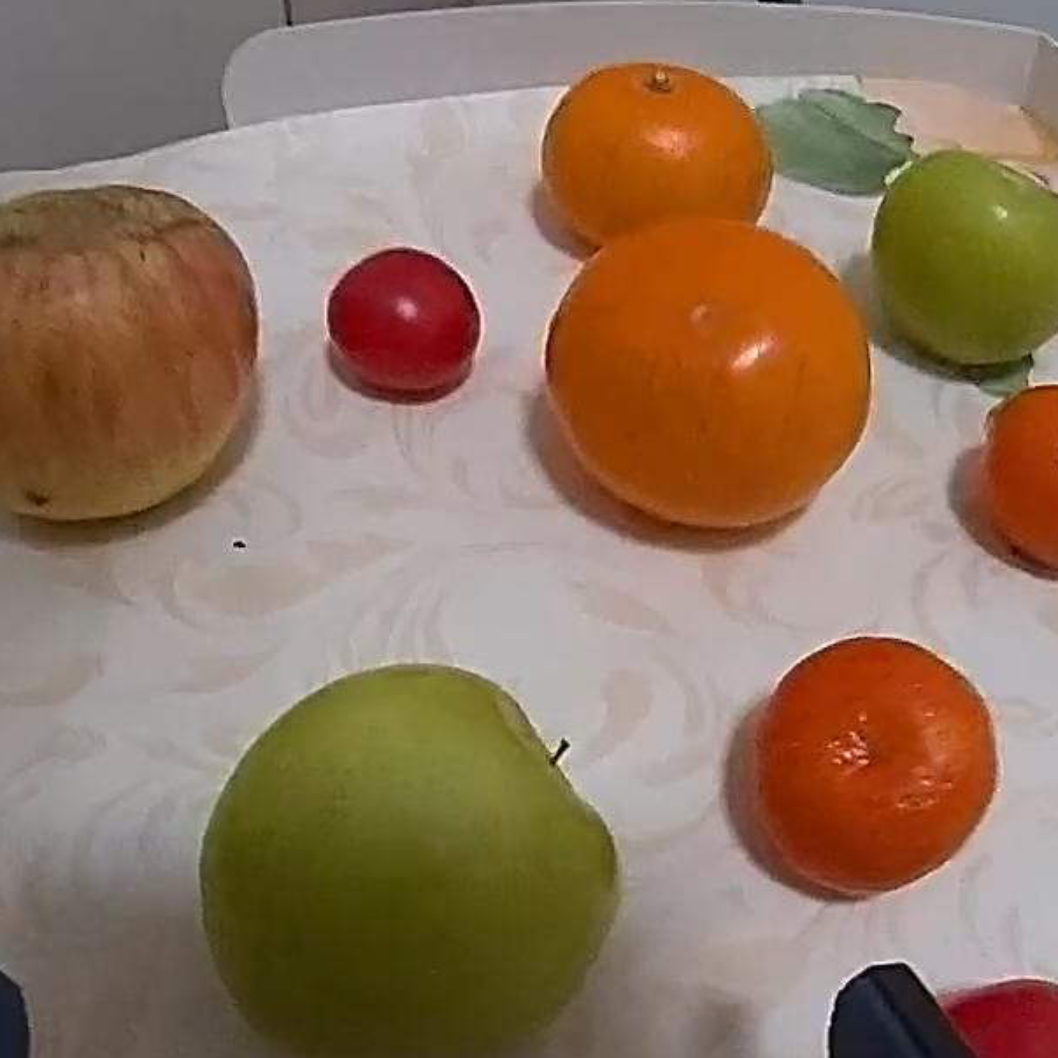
[request] Looking through the camera, how would the small green apple @ (978,250) have to move, left/right, up/down and forward/back, to end up at the big yellow-red apple @ (76,350)?
[reply] 18 centimeters left; 4 centimeters down; 3 centimeters back
[request] Is the small green apple @ (978,250) farther from or closer to the camera than the large green apple @ (407,867)? State which.
[reply] farther
[request] To end up at the big yellow-red apple @ (76,350), should the large green apple @ (407,867) be nudged left or right?
[reply] left
[request] Given a maximum jaw aperture of 3.6 centimeters, is the large green apple @ (407,867) too wide to be grasped between the jaws? Yes or no?
[reply] yes
